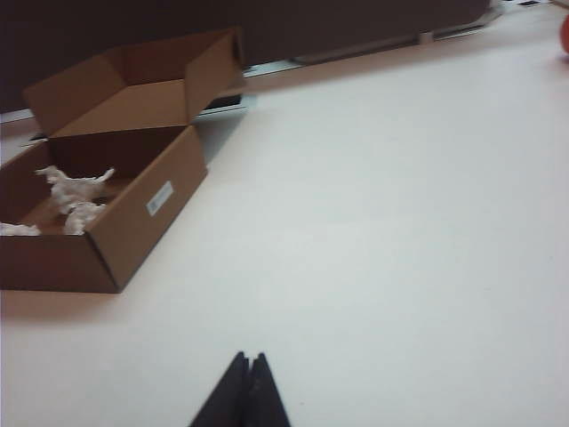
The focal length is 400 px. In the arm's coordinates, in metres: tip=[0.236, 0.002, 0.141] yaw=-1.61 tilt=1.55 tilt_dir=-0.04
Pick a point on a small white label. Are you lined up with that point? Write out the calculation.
Small white label: pixel (161, 198)
Going straight down, the gripper lands: below the image
Error right in the image ≈ -0.132 m
Error up in the image ≈ 0.261 m
Image right, in the arm's axes = (cos(yaw), sin(yaw)) = (cos(-1.61), sin(-1.61)) = (-0.039, -0.999)
Image up, in the arm's axes = (-sin(yaw), cos(yaw)) = (0.999, -0.039)
Move = error right × image right + error up × image up = -0.132 × (-0.039, -0.999) + 0.261 × (0.999, -0.039) = (0.266, 0.122) m
New position = tip + move = (0.236, 0.002) + (0.266, 0.122) = (0.502, 0.124) m
Distance to move = √(0.266² + 0.122²) = 0.293 m
Lined up (within 0.02 m)? 0.293 ≥ 0.02, so no
